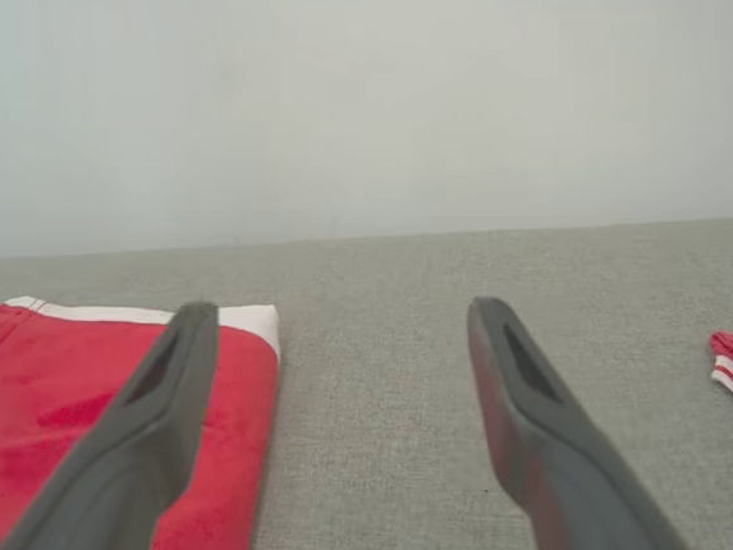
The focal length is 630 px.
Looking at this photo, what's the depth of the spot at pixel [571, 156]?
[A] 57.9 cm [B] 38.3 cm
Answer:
A
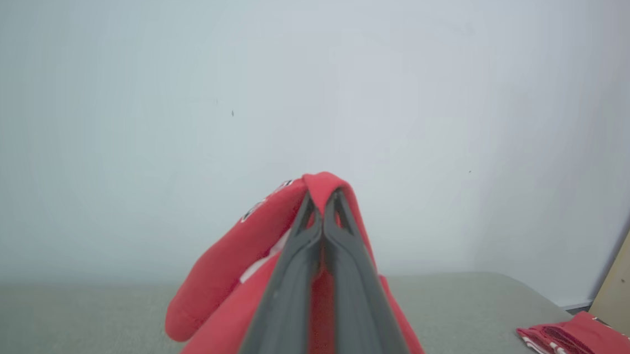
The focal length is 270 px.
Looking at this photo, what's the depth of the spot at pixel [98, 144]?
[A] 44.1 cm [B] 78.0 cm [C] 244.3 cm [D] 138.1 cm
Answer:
A
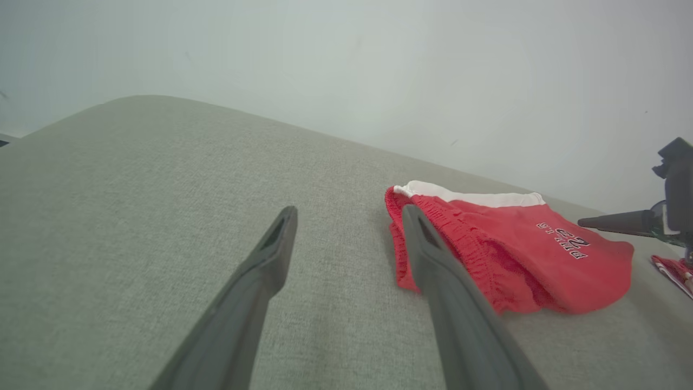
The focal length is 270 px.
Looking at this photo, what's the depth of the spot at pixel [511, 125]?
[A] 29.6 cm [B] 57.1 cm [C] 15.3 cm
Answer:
B
